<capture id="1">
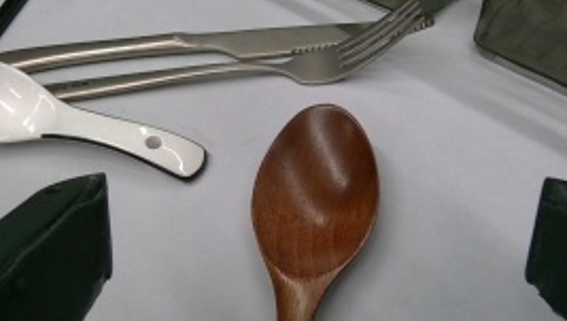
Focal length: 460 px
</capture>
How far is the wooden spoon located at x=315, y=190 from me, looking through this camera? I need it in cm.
15.3
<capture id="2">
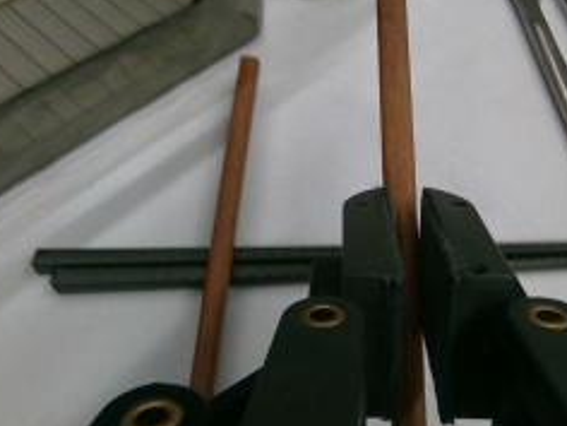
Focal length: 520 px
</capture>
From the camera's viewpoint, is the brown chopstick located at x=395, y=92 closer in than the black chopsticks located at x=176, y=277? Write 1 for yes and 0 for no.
1
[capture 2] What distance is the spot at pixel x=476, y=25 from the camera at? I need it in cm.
23.9
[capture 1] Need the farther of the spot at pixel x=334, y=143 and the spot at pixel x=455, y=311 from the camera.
spot at pixel x=334, y=143
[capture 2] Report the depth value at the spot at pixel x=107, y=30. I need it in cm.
21.7
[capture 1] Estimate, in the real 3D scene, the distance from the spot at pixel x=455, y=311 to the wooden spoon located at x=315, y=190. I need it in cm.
5.5
